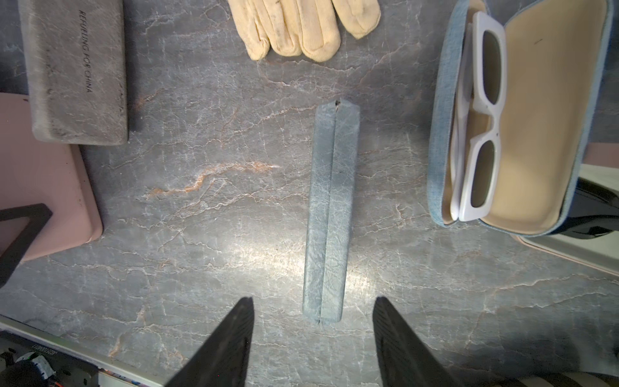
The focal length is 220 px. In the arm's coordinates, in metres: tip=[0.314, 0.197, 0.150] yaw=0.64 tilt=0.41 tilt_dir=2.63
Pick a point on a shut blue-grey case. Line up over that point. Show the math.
Shut blue-grey case: pixel (329, 207)
Where the gripper would land: (328, 250)
Gap right in the picture: about 0.001 m
Gap up in the picture: about 0.032 m
Picture right, in the arm's axes = (cos(yaw), sin(yaw)) = (cos(0.64), sin(0.64)) = (0.802, 0.597)
Picture up, in the arm's axes = (-sin(yaw), cos(yaw)) = (-0.597, 0.802)
Move = gap right * picture right + gap up * picture up = 0.001 * (0.802, 0.597) + 0.032 * (-0.597, 0.802) = (-0.018, 0.026) m
Goal = tip + move = (0.314, 0.197) + (-0.018, 0.026) = (0.296, 0.223) m
Distance to move = sqrt((-0.018)^2 + 0.026^2) = 0.032 m
Lined up before the move (within 0.02 m)? 0.032 >= 0.02, so no
